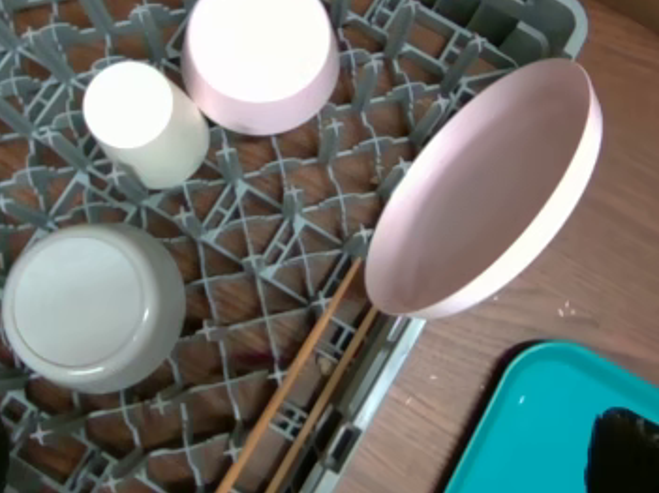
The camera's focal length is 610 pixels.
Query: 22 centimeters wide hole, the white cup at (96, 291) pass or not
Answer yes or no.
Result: yes
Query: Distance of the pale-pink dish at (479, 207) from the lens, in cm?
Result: 38.8
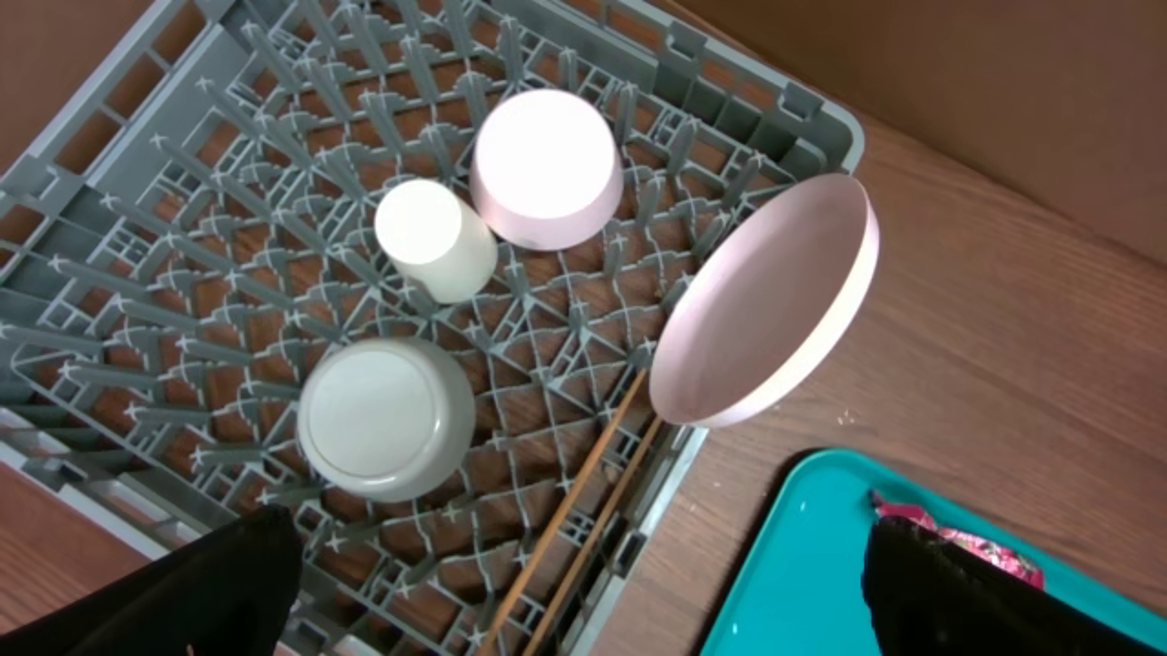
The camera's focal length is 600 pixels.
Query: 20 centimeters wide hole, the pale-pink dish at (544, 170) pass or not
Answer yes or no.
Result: yes
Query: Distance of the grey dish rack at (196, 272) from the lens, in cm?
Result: 47.9
